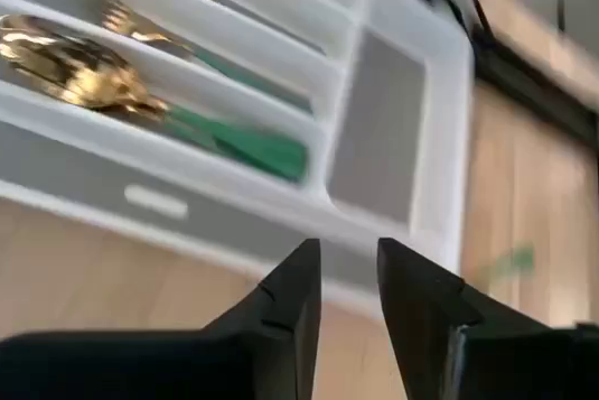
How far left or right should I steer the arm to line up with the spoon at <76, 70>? I'd say 160 millimeters to the left.
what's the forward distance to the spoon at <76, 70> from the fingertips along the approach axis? Around 142 millimeters forward.
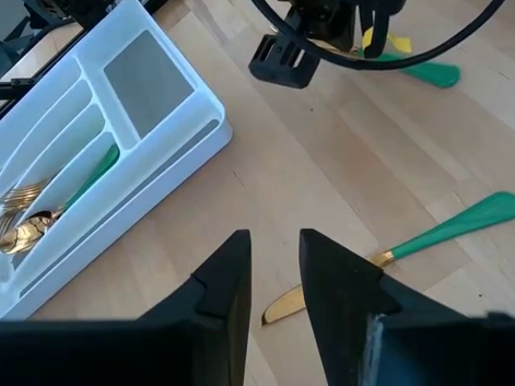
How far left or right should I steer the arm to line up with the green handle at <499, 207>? I'd say 188 millimeters to the right.
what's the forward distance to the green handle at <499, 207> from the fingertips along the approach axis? Around 156 millimeters forward.
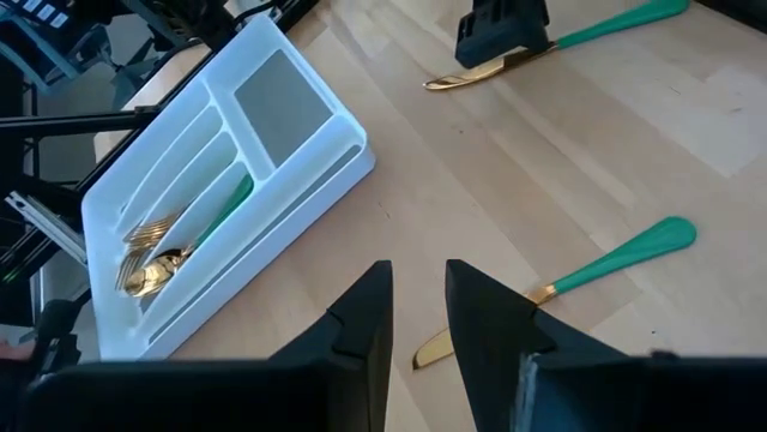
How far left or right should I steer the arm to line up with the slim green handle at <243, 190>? I'd say 169 millimeters to the left.
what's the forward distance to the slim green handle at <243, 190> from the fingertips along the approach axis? Around 332 millimeters forward.
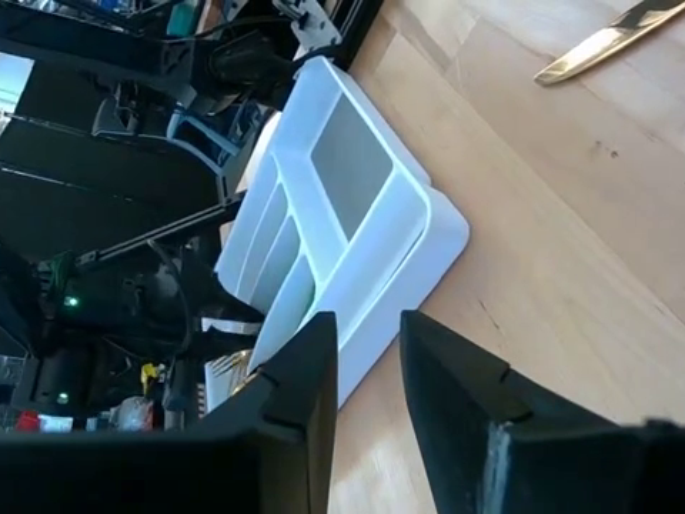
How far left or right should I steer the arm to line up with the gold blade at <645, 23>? I'd say 145 millimeters to the right.
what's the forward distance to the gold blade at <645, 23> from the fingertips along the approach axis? Around 154 millimeters forward.
